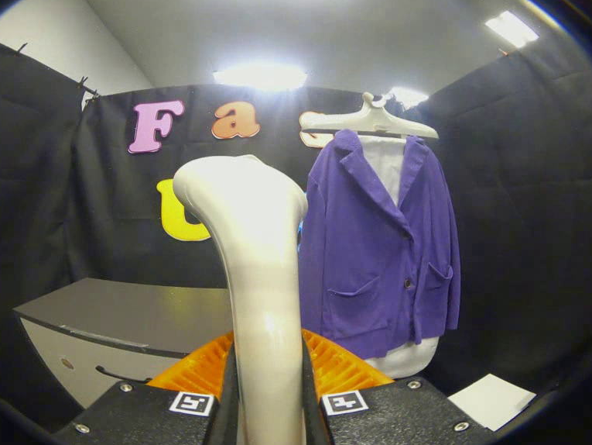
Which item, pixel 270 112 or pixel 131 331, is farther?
pixel 270 112

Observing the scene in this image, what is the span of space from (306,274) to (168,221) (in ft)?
2.312

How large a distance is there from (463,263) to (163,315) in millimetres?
1082

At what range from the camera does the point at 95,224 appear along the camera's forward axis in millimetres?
831

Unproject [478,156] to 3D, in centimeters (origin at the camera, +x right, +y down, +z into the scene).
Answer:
(75.6, -30.3, 80.4)

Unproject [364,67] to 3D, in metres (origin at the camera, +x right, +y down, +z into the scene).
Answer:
(0.859, -2.063, 2.365)

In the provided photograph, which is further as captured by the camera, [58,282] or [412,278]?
[58,282]

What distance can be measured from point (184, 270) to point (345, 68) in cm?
294.2

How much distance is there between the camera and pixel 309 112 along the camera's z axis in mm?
1171

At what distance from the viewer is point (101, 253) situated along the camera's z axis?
0.838 meters

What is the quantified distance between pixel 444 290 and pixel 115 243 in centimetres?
117.3

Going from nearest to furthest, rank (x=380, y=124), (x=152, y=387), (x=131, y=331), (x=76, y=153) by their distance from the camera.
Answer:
(x=152, y=387) → (x=131, y=331) → (x=380, y=124) → (x=76, y=153)

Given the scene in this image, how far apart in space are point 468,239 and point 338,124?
0.769 meters

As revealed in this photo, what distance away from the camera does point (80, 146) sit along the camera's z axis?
79.2 cm

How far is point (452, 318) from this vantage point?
0.538m

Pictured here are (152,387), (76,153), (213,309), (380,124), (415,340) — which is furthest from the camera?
(76,153)

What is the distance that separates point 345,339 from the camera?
0.495 meters

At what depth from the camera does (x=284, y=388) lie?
0.087 meters

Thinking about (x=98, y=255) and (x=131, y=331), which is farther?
(x=98, y=255)

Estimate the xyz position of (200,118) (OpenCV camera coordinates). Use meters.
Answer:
(-0.435, -0.561, 1.030)

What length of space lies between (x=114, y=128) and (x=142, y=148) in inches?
8.41

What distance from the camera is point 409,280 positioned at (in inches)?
20.22

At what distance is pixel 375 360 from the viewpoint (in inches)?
19.68
